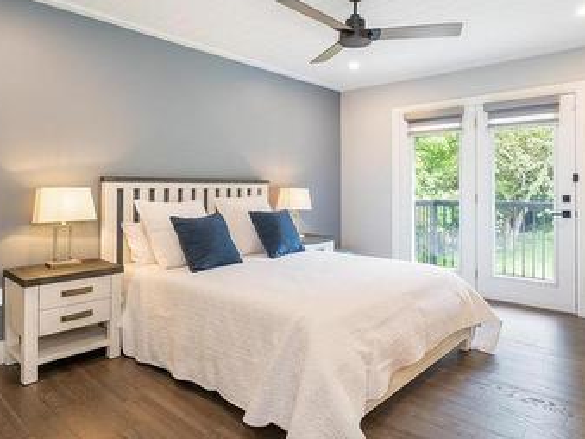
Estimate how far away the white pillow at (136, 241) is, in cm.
304.4
